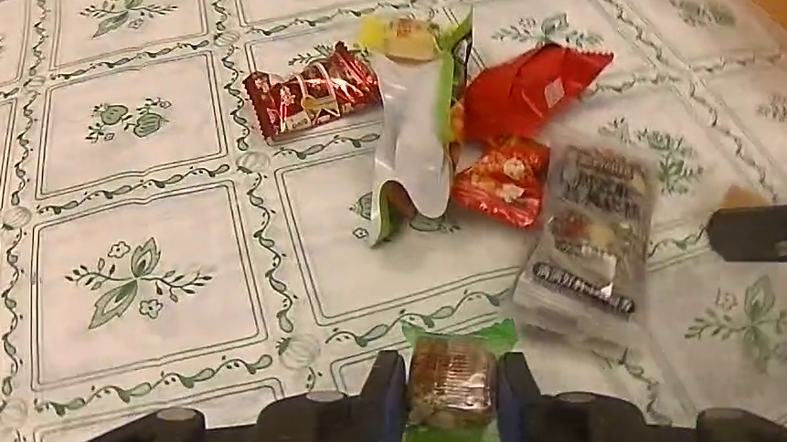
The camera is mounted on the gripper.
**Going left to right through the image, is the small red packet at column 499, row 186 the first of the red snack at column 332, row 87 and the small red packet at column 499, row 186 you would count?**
no

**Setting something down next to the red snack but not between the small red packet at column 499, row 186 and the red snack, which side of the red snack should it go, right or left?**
left

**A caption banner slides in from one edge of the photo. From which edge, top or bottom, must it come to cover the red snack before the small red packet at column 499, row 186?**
top

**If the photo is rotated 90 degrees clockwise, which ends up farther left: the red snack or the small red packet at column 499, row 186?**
the small red packet

